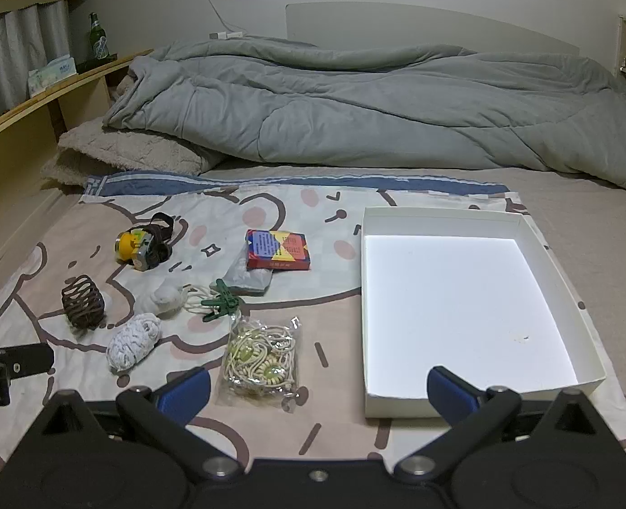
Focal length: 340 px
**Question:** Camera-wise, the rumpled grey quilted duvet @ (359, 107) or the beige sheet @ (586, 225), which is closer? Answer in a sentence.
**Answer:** Of the rumpled grey quilted duvet @ (359, 107) and the beige sheet @ (586, 225), the lower depth value goes to the beige sheet.

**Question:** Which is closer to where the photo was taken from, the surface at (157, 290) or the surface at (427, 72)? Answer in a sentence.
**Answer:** In this photo, of the surface at (157, 290) and the surface at (427, 72), the one closer to the camera is the surface at (157, 290).

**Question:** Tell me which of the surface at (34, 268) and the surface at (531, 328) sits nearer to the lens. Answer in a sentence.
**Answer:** Between the surface at (34, 268) and the surface at (531, 328), the lens is nearest to the surface at (531, 328).

